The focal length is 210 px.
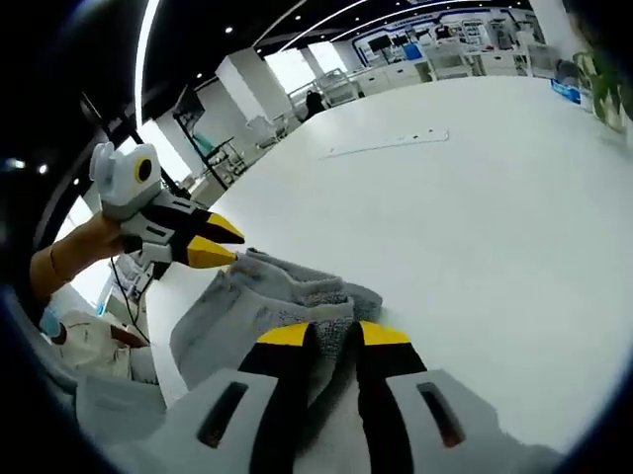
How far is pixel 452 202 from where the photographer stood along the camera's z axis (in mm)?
196

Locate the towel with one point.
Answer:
[237,306]

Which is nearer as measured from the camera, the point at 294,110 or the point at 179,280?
the point at 179,280

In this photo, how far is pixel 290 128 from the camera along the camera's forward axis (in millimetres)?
3231

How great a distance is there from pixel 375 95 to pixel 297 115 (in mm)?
2223

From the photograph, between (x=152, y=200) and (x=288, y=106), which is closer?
(x=152, y=200)

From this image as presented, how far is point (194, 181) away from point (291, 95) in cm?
193.2

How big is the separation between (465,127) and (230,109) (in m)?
5.370

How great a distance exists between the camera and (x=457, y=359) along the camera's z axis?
10.1 centimetres

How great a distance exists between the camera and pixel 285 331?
0.315ft

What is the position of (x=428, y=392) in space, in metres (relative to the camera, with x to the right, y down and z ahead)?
(0.033, 0.053, 0.047)

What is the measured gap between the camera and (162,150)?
329.9 centimetres

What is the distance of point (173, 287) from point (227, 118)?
5.045 metres

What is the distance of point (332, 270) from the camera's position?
0.216 m

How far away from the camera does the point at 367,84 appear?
2140 millimetres

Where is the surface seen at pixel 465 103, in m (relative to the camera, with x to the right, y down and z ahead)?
(0.334, -0.308, 0.351)

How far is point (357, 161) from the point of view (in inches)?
14.41

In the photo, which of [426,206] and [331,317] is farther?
[426,206]
